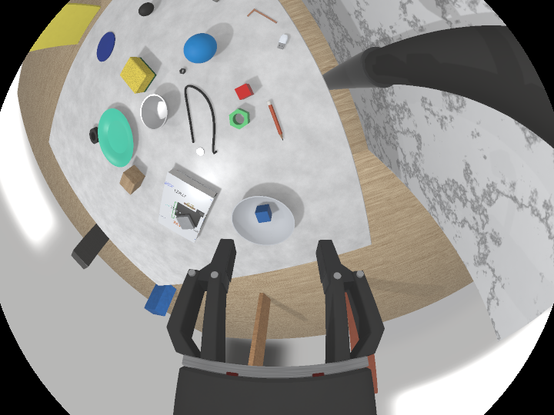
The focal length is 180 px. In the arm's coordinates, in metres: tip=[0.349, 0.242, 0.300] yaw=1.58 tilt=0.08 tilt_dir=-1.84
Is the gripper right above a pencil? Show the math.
Pencil: at (275, 118)
Going straight down, the gripper lands at: (288, 139)
Gap right in the image ≈ -0.028 m
Gap up in the image ≈ 0.047 m
Image right, in the arm's axes = (cos(yaw), sin(yaw)) = (cos(1.58), sin(1.58)) = (-0.009, 1.000)
Image up, in the arm's axes = (-sin(yaw), cos(yaw)) = (-1.000, -0.009)
Move = gap right × image right + gap up × image up = -0.028 × (-0.009, 1.000) + 0.047 × (-1.000, -0.009) = (-0.047, -0.028) m
Target = tip + move = (0.349, 0.242) + (-0.047, -0.028) = (0.302, 0.214) m
Distance to move = √((-0.047)² + (-0.028)²) = 0.055 m
Lined up (within 0.02 m)? 0.055 ≥ 0.02, so no
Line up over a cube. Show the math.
Cube: at (263, 213)
Going straight down, the gripper lands at: (288, 139)
Gap right in the image ≈ -0.052 m
Gap up in the image ≈ -0.174 m
Image right, in the arm's axes = (cos(yaw), sin(yaw)) = (cos(1.58), sin(1.58)) = (-0.009, 1.000)
Image up, in the arm's axes = (-sin(yaw), cos(yaw)) = (-1.000, -0.009)
Move = gap right × image right + gap up × image up = -0.052 × (-0.009, 1.000) + (-0.174) × (-1.000, -0.009) = (0.174, -0.050) m
Target = tip + move = (0.349, 0.242) + (0.174, -0.050) = (0.523, 0.192) m
Distance to move = √(0.174² + (-0.050)²) = 0.181 m
Lined up before the move (within 0.02 m)? 0.181 ≥ 0.02, so no
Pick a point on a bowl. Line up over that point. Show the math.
Bowl: at (265, 230)
Going straight down, the gripper lands at: (288, 139)
Gap right in the image ≈ -0.054 m
Gap up in the image ≈ -0.258 m
Image right, in the arm's axes = (cos(yaw), sin(yaw)) = (cos(1.58), sin(1.58)) = (-0.009, 1.000)
Image up, in the arm's axes = (-sin(yaw), cos(yaw)) = (-1.000, -0.009)
Move = gap right × image right + gap up × image up = -0.054 × (-0.009, 1.000) + (-0.258) × (-1.000, -0.009) = (0.258, -0.052) m
Target = tip + move = (0.349, 0.242) + (0.258, -0.052) = (0.607, 0.190) m
Distance to move = √(0.258² + (-0.052)²) = 0.263 m
Lined up before the move (within 0.02 m)? 0.263 ≥ 0.02, so no
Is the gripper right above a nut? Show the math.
Nut: at (235, 122)
Going straight down, the gripper lands at: (288, 139)
Gap right in the image ≈ -0.111 m
Gap up in the image ≈ 0.040 m
Image right, in the arm's axes = (cos(yaw), sin(yaw)) = (cos(1.58), sin(1.58)) = (-0.009, 1.000)
Image up, in the arm's axes = (-sin(yaw), cos(yaw)) = (-1.000, -0.009)
Move = gap right × image right + gap up × image up = -0.111 × (-0.009, 1.000) + 0.040 × (-1.000, -0.009) = (-0.039, -0.111) m
Target = tip + move = (0.349, 0.242) + (-0.039, -0.111) = (0.310, 0.131) m
Distance to move = √((-0.039)² + (-0.111)²) = 0.118 m
Lined up (within 0.02 m)? 0.118 ≥ 0.02, so no
